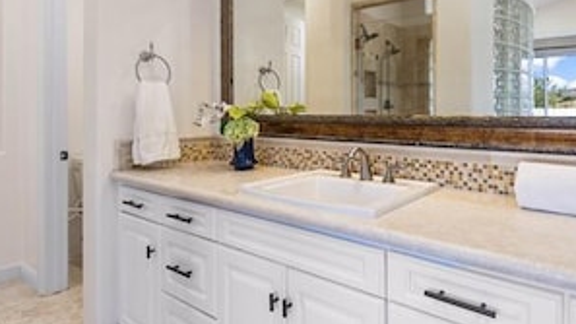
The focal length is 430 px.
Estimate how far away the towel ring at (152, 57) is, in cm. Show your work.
Endpoints: (150, 41), (170, 83)
Actual size ≈ 23.1 cm
Apparent size = √((170 - 150)² + (83 - 41)²) = 47 px
Distance = focal length · actual size / apparent size = 430 · 23.1 / 47 = 211.3 cm
